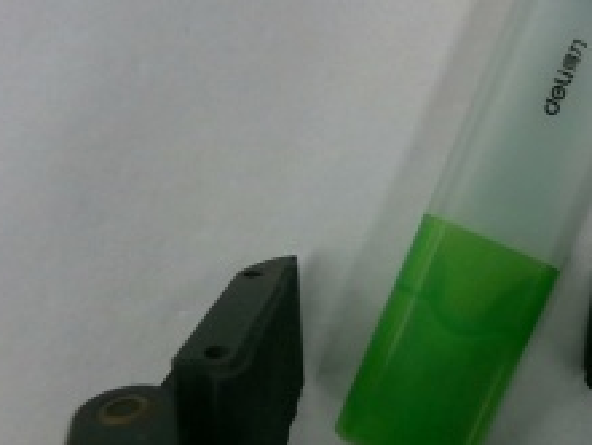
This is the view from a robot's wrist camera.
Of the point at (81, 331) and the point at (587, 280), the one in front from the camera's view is the point at (587, 280).
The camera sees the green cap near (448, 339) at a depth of 92 millimeters.
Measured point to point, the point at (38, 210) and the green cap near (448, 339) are 82 millimeters apart.
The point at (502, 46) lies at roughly 103 millimeters from the camera.
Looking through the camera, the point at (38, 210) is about 123 millimeters away.
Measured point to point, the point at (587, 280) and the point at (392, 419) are 44 millimeters apart.
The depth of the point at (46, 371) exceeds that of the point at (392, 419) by 27 millimeters.
